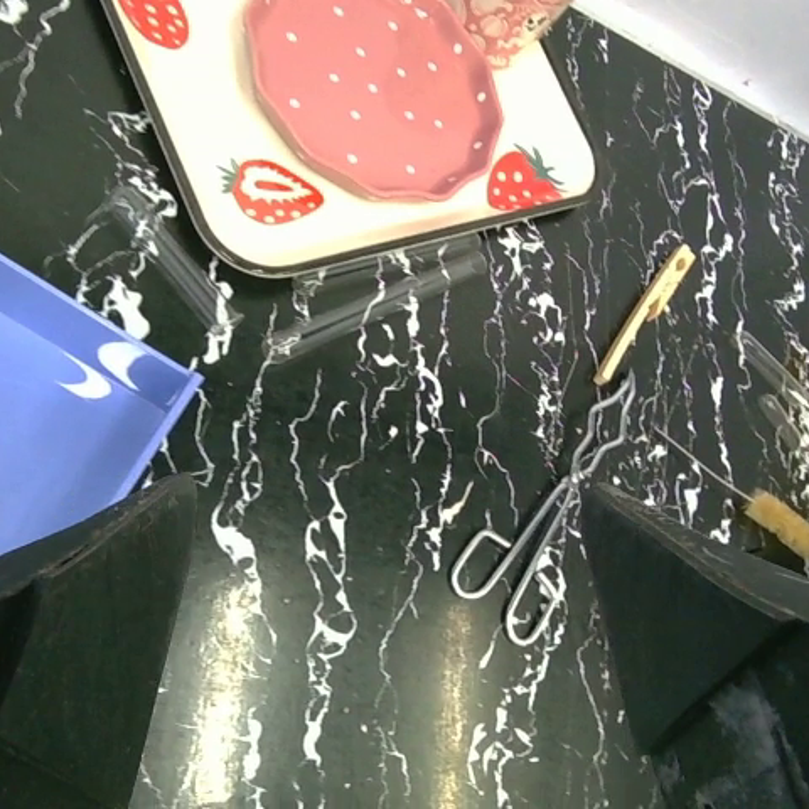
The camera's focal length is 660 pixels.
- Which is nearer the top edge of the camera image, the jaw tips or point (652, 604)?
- the jaw tips
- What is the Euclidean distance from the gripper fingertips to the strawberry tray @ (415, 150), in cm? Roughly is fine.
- ~38 centimetres
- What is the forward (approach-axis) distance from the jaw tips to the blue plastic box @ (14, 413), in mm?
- ~128 millimetres
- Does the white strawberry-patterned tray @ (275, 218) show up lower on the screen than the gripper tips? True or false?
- false
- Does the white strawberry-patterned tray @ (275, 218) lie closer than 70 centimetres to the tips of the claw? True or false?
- true
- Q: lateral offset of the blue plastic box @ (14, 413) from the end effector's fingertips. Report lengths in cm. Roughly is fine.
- 19 centimetres to the left
